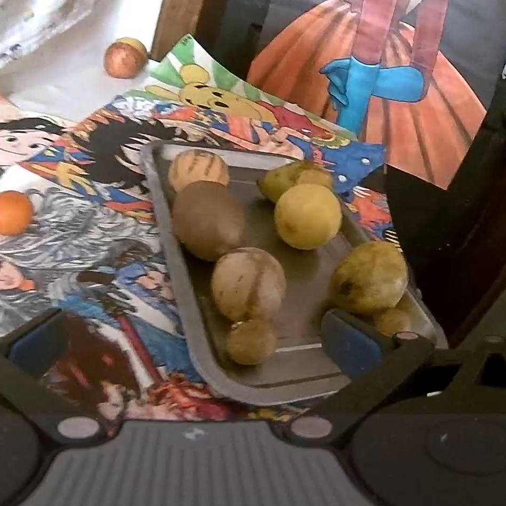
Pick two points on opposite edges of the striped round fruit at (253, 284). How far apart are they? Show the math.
Actual size ≈ 4.6 cm
Opposite edges: (210, 286), (285, 283)
Size in pixels = √((285 − 210)² + (286 − 283)²) = 75 px
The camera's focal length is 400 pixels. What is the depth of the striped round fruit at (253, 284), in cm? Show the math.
Depth = focal length × actual size / size in pixels = 400 × 4.6 / 75 = 24.5 cm
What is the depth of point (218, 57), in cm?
89.9
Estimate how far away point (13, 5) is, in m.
0.370
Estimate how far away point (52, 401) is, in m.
0.066
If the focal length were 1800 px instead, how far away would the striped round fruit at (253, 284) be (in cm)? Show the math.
Depth = focal length × actual size / size in pixels = 1800 × 4.6 / 75 = 110.4 cm
